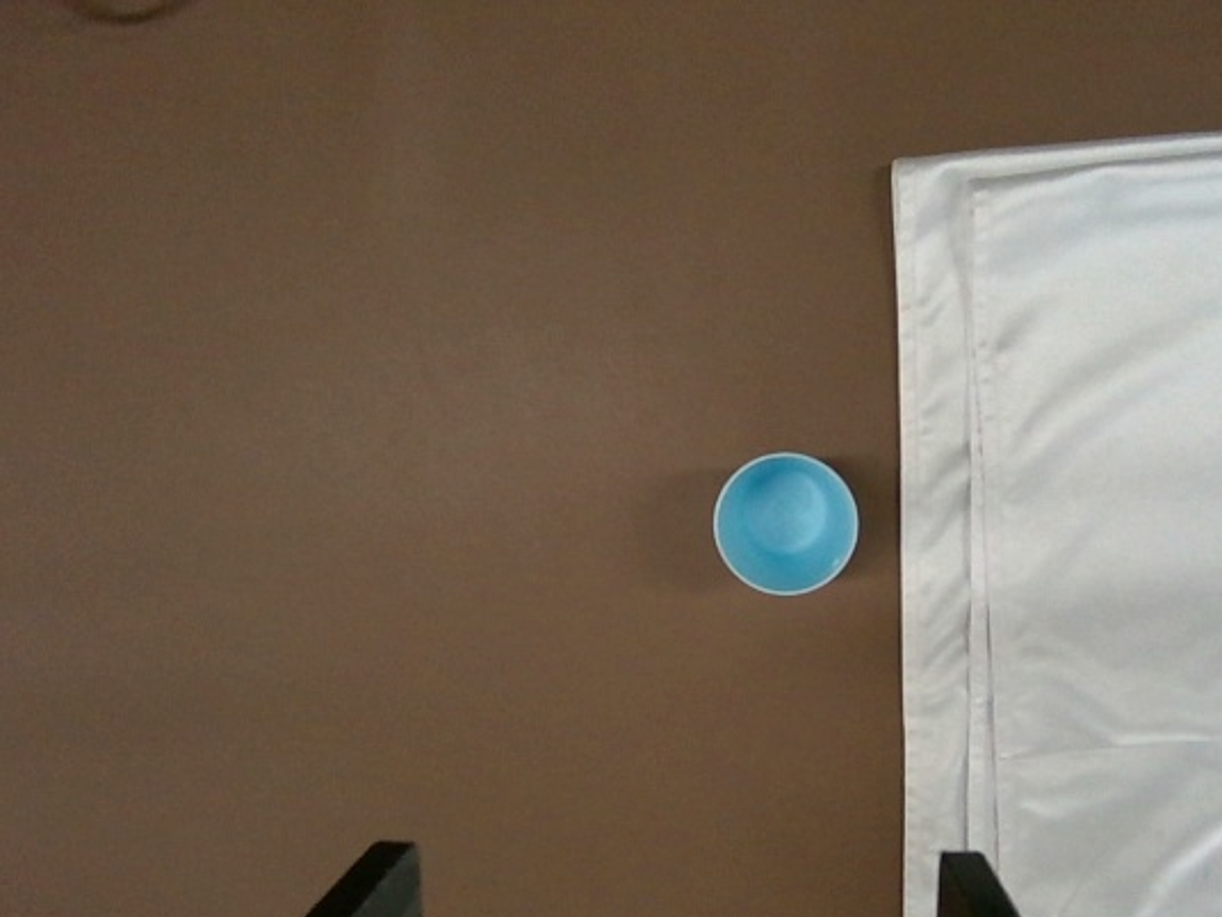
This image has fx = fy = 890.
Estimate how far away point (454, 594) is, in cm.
57.1
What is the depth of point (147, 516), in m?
0.575
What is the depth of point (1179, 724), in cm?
55.5
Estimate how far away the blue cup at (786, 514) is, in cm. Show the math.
Physical size ≈ 8.7 cm
Edges: (786, 452), (786, 596)
Apparent size = 596 - 452 = 144 px
Distance = focal length × physical size / apparent size = 890 × 8.7 / 144 = 53.8 cm
